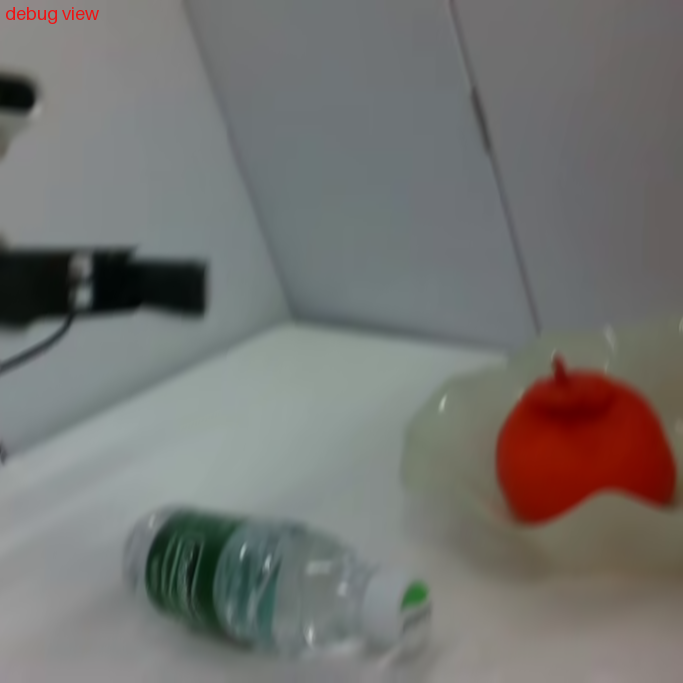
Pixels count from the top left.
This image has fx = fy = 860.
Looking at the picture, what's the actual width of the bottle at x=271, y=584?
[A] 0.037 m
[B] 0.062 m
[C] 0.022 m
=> B
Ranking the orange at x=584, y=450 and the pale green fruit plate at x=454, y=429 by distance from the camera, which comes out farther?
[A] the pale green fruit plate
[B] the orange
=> A
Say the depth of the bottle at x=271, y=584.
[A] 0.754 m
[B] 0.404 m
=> B
